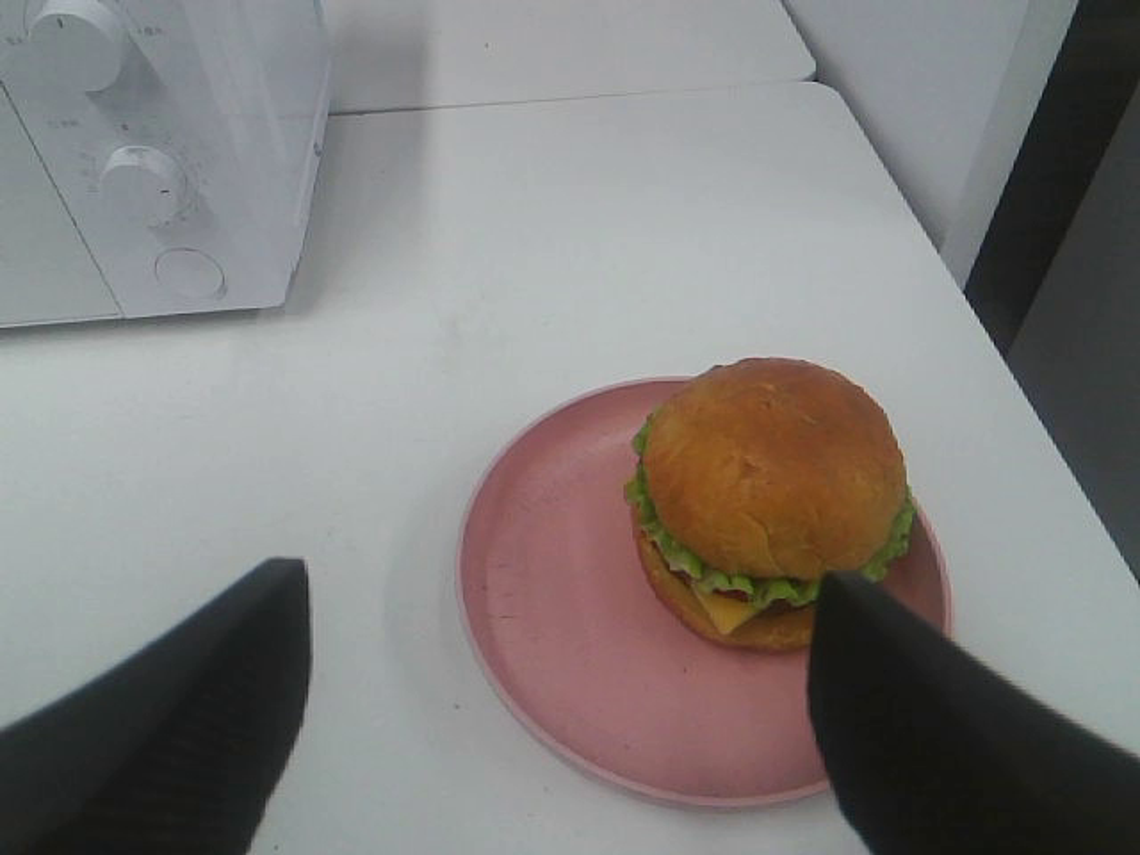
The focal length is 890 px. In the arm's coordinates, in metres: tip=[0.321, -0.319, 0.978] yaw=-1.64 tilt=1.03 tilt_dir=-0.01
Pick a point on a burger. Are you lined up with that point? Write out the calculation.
Burger: pixel (770, 471)
Where the gripper would land, going straight down: below the image
Offset right in the image: about 0.057 m
Offset up in the image: about 0.132 m
Image right, in the arm's axes = (cos(yaw), sin(yaw)) = (cos(-1.64), sin(-1.64)) = (-0.069, -0.998)
Image up, in the arm's axes = (-sin(yaw), cos(yaw)) = (0.998, -0.069)
Move = offset right * image right + offset up * image up = 0.057 * (-0.069, -0.998) + 0.132 * (0.998, -0.069) = (0.128, -0.066) m
New position = tip + move = (0.321, -0.319) + (0.128, -0.066) = (0.449, -0.385) m
Distance to move = sqrt(0.128^2 + (-0.066)^2) = 0.144 m
Lined up (within 0.02 m)? 0.144 >= 0.02, so no
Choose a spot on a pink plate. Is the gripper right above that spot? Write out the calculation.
Pink plate: pixel (537, 537)
Where the gripper would land, going straight down: below the image
Offset right in the image: about -0.035 m
Offset up in the image: about 0.158 m
Image right, in the arm's axes = (cos(yaw), sin(yaw)) = (cos(-1.64), sin(-1.64)) = (-0.069, -0.998)
Image up, in the arm's axes = (-sin(yaw), cos(yaw)) = (0.998, -0.069)
Move = offset right * image right + offset up * image up = -0.035 * (-0.069, -0.998) + 0.158 * (0.998, -0.069) = (0.160, 0.024) m
New position = tip + move = (0.321, -0.319) + (0.160, 0.024) = (0.481, -0.295) m
Distance to move = sqrt(0.160^2 + 0.024^2) = 0.162 m
Lined up (within 0.02 m)? 0.162 >= 0.02, so no
